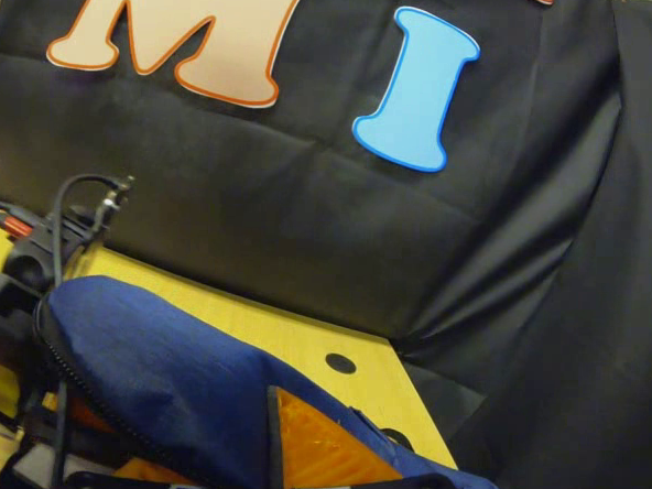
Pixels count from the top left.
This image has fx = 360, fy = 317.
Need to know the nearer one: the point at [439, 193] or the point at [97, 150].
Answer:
the point at [97, 150]
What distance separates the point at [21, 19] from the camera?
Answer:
about 28.0 cm
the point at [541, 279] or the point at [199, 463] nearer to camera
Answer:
the point at [199, 463]
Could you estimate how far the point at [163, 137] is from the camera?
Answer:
about 43.3 cm
